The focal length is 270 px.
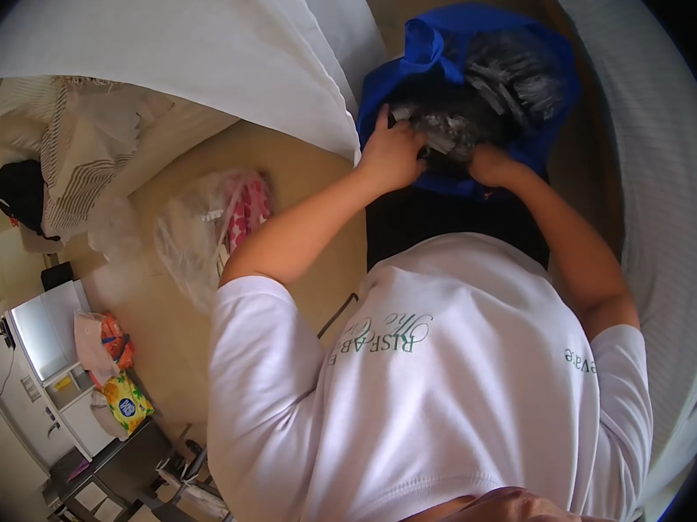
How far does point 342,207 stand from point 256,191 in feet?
1.55

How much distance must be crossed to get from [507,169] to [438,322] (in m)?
0.26

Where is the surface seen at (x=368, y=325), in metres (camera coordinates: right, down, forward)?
(0.017, 0.051, 0.209)

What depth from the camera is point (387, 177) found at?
35.5cm

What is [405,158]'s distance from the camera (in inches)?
14.24

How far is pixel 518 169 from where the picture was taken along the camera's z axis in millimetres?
304

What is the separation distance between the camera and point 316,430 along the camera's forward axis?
6.21 inches

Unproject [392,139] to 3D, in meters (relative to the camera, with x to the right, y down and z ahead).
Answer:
(0.066, -0.177, 0.360)

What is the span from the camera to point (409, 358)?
0.588 feet

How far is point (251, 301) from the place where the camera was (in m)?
0.26

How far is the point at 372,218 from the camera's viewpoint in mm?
835

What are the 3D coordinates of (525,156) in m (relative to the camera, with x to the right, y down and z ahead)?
(0.258, -0.152, 0.303)

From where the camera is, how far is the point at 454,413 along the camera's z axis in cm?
15.3

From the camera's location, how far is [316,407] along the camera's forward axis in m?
0.17
